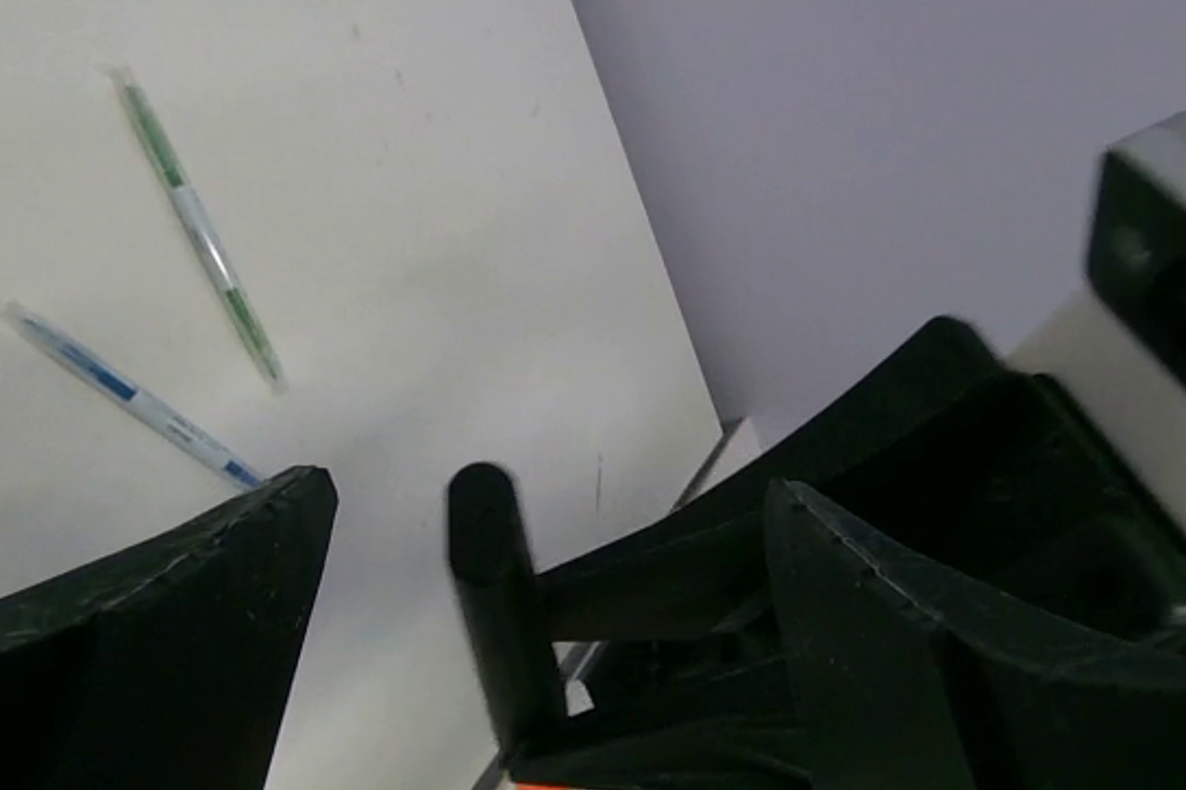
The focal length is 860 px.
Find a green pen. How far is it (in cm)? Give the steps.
Position in the image: (181, 194)
Edge pixels: (119, 68), (279, 389)
Span in pixels = √((279 - 119)² + (389 - 68)²) = 359 px
True span ≈ 15.3 cm
Distance = focal length · true span / span in pixels = 860 · 15.3 / 359 = 36.7 cm
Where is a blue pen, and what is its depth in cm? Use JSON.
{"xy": [77, 358], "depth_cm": 32.5}
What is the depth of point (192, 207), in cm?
37.8
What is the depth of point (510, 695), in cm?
16.2
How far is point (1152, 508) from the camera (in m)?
0.16
